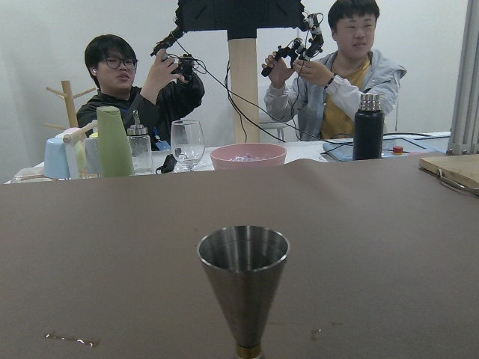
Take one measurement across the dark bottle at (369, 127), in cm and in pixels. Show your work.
True size: about 6.5 cm
Edges: (355, 126), (382, 128)
Size in pixels = sqrt((382 - 355)^2 + (128 - 126)^2) = 27 px
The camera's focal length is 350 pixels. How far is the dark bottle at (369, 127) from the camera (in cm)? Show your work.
Depth = focal length * true size / size in pixels = 350 * 6.5 / 27 = 84.3 cm
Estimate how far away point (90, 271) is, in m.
0.380
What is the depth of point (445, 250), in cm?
38.2
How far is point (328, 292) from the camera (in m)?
0.324
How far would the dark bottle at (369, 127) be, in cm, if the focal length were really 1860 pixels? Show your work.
Depth = focal length * true size / size in pixels = 1860 * 6.5 / 27 = 447.8 cm
